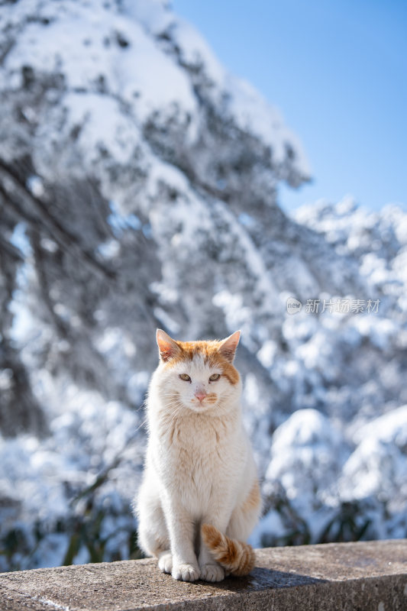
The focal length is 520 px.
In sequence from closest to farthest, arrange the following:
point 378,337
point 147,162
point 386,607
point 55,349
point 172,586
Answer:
point 172,586, point 386,607, point 147,162, point 55,349, point 378,337

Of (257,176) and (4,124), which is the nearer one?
(4,124)

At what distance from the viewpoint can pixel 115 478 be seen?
304cm

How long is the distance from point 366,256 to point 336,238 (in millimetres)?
639

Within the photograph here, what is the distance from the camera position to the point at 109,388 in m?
4.44

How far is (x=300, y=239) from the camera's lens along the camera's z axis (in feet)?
13.9

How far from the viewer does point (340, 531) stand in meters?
2.70

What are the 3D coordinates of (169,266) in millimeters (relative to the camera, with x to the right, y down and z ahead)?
(-195, -219, 2934)

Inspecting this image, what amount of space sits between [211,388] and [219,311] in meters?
2.06

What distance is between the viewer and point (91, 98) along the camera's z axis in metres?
2.68

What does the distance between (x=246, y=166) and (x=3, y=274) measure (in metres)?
2.07

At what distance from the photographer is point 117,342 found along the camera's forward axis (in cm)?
714

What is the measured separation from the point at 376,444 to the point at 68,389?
4.46 metres

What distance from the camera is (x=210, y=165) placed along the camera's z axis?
13.1ft

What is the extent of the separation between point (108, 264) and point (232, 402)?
2784 mm

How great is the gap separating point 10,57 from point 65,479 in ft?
9.42

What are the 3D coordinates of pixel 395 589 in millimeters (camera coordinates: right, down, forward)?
(511, 756, 1375)

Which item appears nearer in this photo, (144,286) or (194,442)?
(194,442)

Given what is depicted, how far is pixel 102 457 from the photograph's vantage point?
6.19 meters

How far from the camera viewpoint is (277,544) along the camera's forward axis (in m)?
2.63

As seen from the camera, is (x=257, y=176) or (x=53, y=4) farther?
(x=257, y=176)

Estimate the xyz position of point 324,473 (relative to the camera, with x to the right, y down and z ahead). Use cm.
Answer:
(106, 147, 454)

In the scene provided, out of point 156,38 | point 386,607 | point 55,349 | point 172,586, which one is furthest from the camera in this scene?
point 55,349
